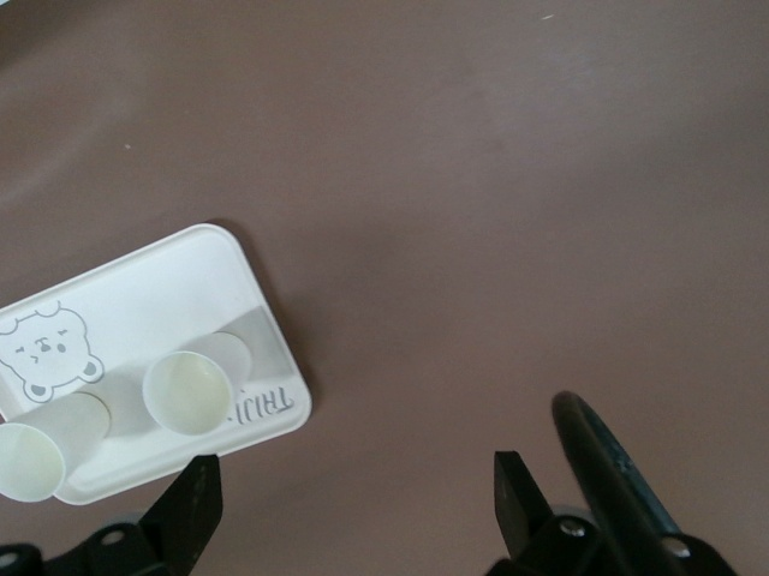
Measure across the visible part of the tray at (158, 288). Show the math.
Physical size ≈ 22.5 cm
Edge pixels: (93, 270), (166, 474)
Size in the image = √((166 - 93)² + (474 - 270)²) = 217 px
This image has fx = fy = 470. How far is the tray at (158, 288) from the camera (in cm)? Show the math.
Depth = focal length · physical size / size in the image = 470 · 22.5 / 217 = 48.7 cm
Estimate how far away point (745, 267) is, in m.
0.420
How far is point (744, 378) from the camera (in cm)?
44.4
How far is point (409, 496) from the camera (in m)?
0.487
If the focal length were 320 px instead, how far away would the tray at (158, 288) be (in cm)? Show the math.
Depth = focal length · physical size / size in the image = 320 · 22.5 / 217 = 33.2 cm
